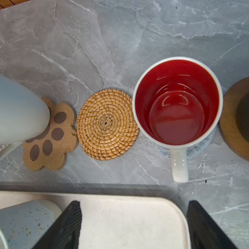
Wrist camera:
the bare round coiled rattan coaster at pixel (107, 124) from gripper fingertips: 17.3 centimeters
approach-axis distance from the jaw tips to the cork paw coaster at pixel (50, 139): 16.8 centimeters
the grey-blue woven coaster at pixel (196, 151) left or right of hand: right
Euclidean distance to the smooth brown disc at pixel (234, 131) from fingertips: 17.1 centimeters
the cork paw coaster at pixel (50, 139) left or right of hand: left
